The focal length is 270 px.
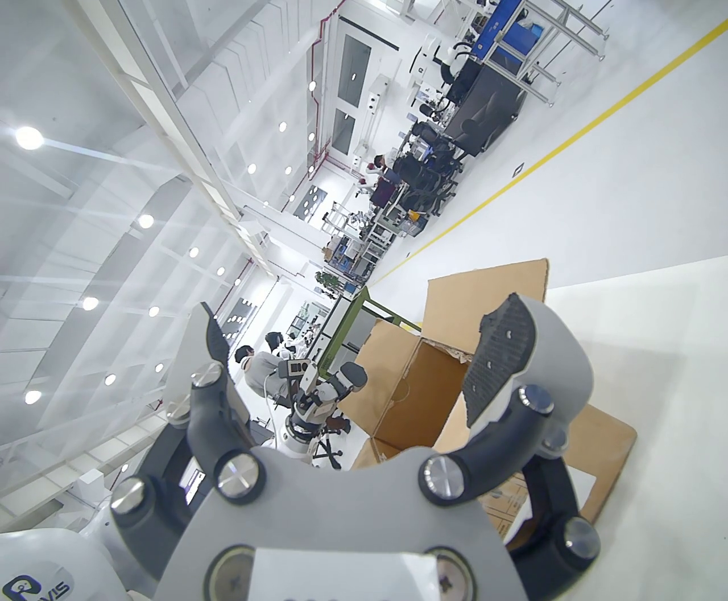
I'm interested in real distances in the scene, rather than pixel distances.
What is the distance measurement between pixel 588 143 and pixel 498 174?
1.417 metres

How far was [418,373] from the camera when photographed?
0.538m

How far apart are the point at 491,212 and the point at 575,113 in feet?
3.323

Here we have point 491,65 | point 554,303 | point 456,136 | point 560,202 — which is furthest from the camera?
point 456,136

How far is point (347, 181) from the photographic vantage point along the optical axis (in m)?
6.370

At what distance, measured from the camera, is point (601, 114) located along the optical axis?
1644 millimetres

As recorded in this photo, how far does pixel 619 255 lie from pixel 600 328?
108.1 centimetres

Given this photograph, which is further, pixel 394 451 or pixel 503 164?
pixel 503 164

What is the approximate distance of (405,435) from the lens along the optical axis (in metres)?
0.534

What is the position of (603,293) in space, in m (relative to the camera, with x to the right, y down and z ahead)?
(0.391, 0.005, 0.398)

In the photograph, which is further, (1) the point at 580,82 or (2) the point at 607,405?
(1) the point at 580,82

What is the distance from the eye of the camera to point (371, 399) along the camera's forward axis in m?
0.563

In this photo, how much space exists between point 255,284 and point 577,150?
6428 millimetres

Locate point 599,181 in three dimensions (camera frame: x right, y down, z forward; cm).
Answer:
(138.1, -60.8, 141.2)

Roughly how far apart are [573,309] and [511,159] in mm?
3130

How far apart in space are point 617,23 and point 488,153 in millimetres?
2017

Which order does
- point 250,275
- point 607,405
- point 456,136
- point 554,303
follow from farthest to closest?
point 250,275
point 456,136
point 554,303
point 607,405

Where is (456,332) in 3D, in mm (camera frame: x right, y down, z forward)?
(158, 64, 417)

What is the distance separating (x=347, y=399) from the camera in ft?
1.959

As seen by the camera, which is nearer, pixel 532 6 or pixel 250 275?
pixel 532 6

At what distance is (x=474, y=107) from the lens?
11.955 ft

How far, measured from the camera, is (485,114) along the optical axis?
3.593 m

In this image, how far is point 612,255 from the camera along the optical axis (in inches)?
44.26
